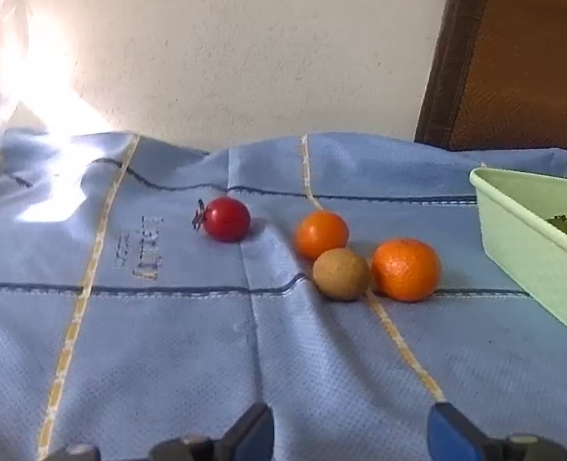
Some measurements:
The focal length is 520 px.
I want to know how far the spot at pixel column 469, row 327 is from the camera. Answer: I'd say 9.9 inches.
I want to know how far the spot at pixel column 167, row 161 is from the camera. Answer: I'd say 16.9 inches.
I want to know how far the spot at pixel column 125, row 294 is from the camera. Answer: I'd say 9.7 inches.
I want to know how far the spot at pixel column 4, row 179 is from the camera. Answer: I'd say 14.5 inches.
